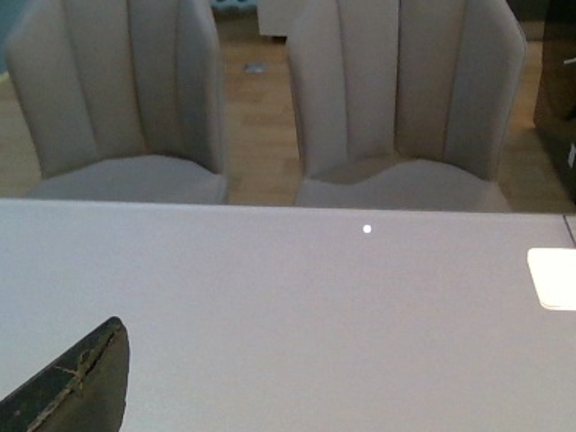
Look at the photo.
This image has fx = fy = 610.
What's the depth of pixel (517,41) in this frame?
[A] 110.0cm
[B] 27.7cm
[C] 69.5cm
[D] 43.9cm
A
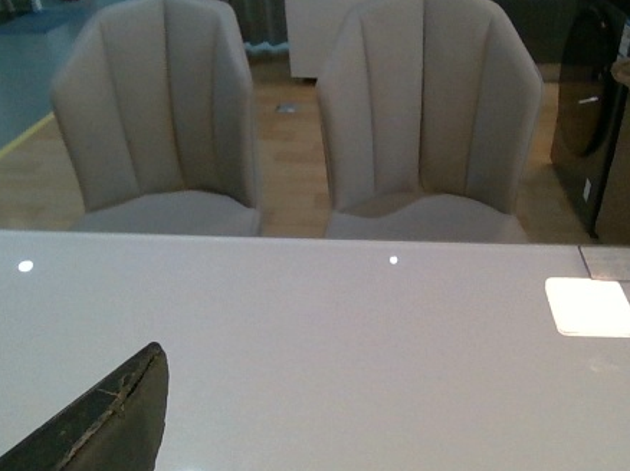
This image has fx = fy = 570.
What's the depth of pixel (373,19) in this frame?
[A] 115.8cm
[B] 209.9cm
A
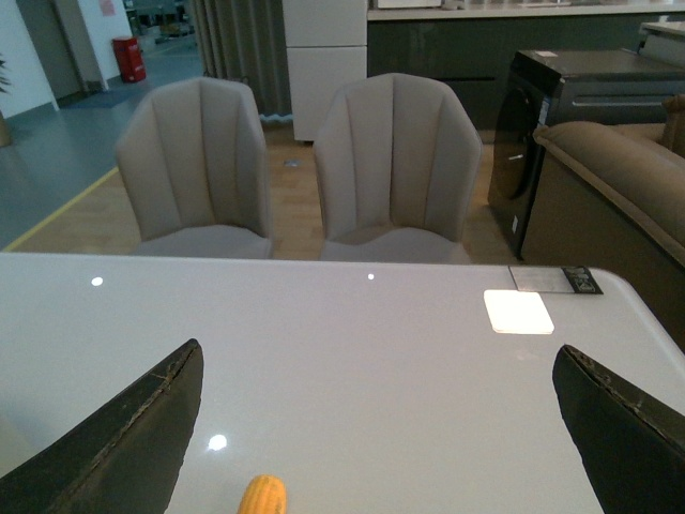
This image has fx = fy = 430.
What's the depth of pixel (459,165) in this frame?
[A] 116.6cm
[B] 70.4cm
A
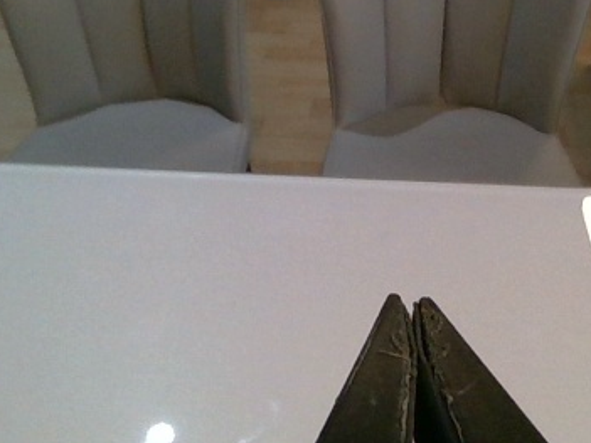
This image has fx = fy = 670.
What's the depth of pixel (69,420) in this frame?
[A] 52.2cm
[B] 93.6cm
A
